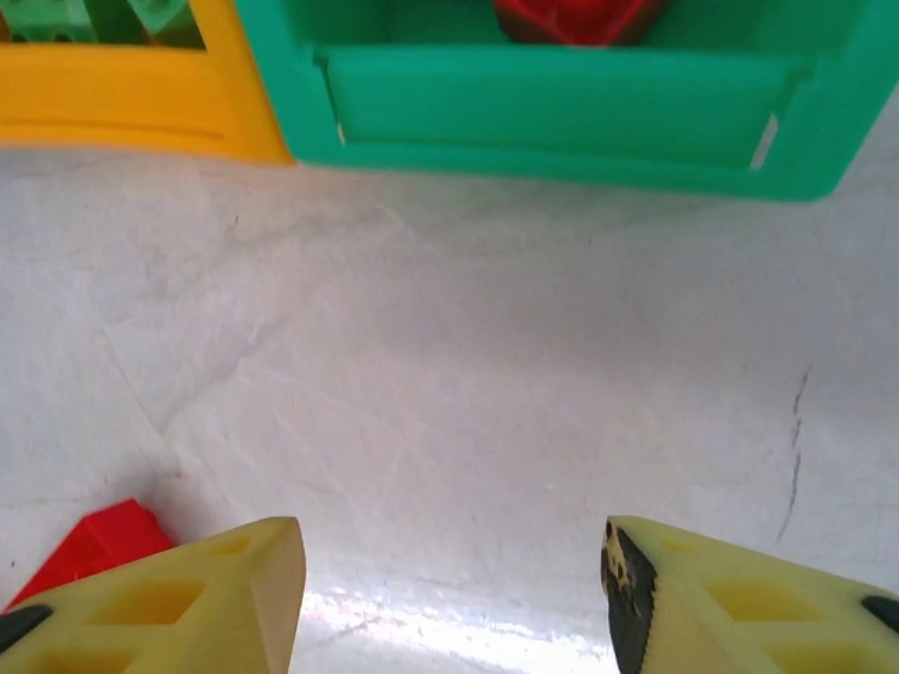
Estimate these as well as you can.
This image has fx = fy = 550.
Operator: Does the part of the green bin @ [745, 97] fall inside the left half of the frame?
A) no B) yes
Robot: A) no
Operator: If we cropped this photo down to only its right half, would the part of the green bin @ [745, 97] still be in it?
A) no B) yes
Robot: B) yes
